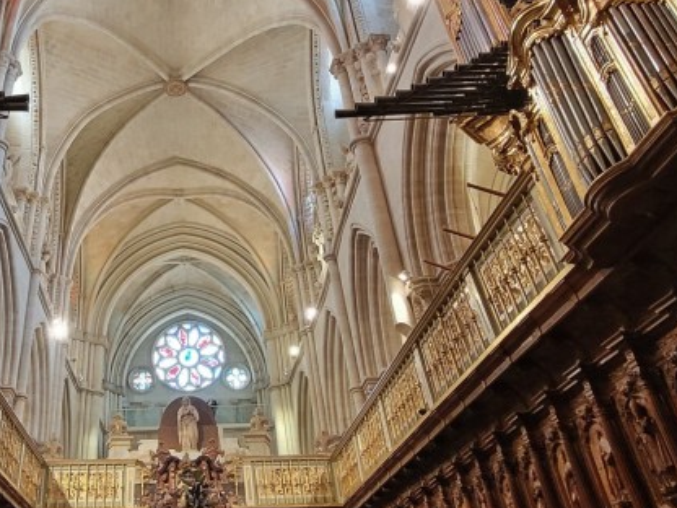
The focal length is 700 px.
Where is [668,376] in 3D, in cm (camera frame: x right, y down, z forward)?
(227, 86, 588)

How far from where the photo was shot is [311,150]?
2025cm

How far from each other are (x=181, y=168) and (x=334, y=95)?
9193 millimetres

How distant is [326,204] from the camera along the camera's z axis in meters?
18.4

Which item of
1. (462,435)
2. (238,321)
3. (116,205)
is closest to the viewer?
(462,435)

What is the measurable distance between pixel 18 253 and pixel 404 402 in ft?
33.2

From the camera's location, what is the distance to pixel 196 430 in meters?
15.1

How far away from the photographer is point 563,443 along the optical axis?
6.97 metres

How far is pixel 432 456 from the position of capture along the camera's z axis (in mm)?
9880

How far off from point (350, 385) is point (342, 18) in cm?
844

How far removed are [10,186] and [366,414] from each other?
9.69m

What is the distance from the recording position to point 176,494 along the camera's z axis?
37.8 ft

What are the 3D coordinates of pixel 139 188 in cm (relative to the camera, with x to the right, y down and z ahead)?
(-763, -251, 2544)

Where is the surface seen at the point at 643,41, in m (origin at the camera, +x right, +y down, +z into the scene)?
(2.05, -1.53, 5.49)

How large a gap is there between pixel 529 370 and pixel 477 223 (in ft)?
22.3

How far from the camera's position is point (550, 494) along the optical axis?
7.29m

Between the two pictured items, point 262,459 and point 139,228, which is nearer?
point 262,459

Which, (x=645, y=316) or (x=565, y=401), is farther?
(x=565, y=401)

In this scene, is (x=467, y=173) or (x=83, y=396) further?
(x=83, y=396)

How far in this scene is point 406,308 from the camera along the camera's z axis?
42.1 feet

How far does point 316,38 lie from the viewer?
20191mm

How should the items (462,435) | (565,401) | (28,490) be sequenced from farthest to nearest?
(28,490), (462,435), (565,401)

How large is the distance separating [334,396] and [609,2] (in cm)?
1421
